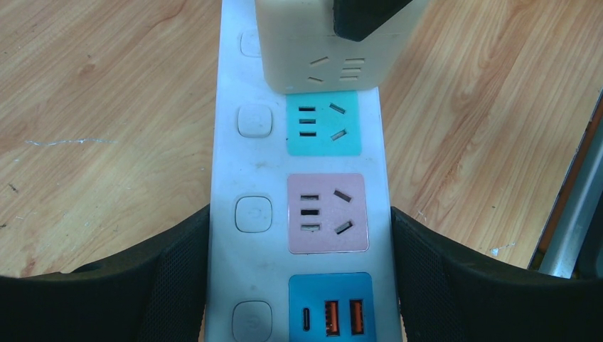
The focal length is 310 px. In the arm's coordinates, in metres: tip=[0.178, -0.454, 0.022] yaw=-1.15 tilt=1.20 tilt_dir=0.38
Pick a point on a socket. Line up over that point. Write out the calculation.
Socket: pixel (327, 197)
Where the gripper would land: (305, 212)
Error right in the image ≈ 0.008 m
Error up in the image ≈ 0.003 m
Image right, in the arm's axes = (cos(yaw), sin(yaw)) = (cos(-1.15), sin(-1.15)) = (0.408, -0.913)
Image up, in the arm's axes = (-sin(yaw), cos(yaw)) = (0.913, 0.408)
Move = error right × image right + error up × image up = 0.008 × (0.408, -0.913) + 0.003 × (0.913, 0.408) = (0.006, -0.006) m
Goal = tip + move = (0.178, -0.454) + (0.006, -0.006) = (0.184, -0.460) m
Length of the move = √(0.006² + (-0.006)²) = 0.008 m
Lined up before the move (within 0.02 m)? 0.008 < 0.02, so yes
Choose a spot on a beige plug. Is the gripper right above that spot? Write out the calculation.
Beige plug: pixel (315, 62)
Where the gripper would land: (305, 212)
Error right in the image ≈ -0.001 m
Error up in the image ≈ 0.050 m
Image right, in the arm's axes = (cos(yaw), sin(yaw)) = (cos(-1.15), sin(-1.15)) = (0.408, -0.913)
Image up, in the arm's axes = (-sin(yaw), cos(yaw)) = (0.913, 0.408)
Move = error right × image right + error up × image up = -0.001 × (0.408, -0.913) + 0.050 × (0.913, 0.408) = (0.045, 0.021) m
Goal = tip + move = (0.178, -0.454) + (0.045, 0.021) = (0.223, -0.433) m
Length of the move = √(0.045² + 0.021²) = 0.050 m
Lined up (within 0.02 m)? 0.050 ≥ 0.02, so no
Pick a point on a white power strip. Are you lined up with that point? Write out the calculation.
White power strip: pixel (298, 227)
Where the gripper would land: (305, 212)
Error right in the image ≈ -0.004 m
Error up in the image ≈ -0.010 m
Image right, in the arm's axes = (cos(yaw), sin(yaw)) = (cos(-1.15), sin(-1.15)) = (0.408, -0.913)
Image up, in the arm's axes = (-sin(yaw), cos(yaw)) = (0.913, 0.408)
Move = error right × image right + error up × image up = -0.004 × (0.408, -0.913) + (-0.010) × (0.913, 0.408) = (-0.011, 0.000) m
Goal = tip + move = (0.178, -0.454) + (-0.011, 0.000) = (0.167, -0.454) m
Length of the move = √((-0.011)² + 0.000²) = 0.011 m
Lined up (within 0.02 m)? 0.011 < 0.02, so yes
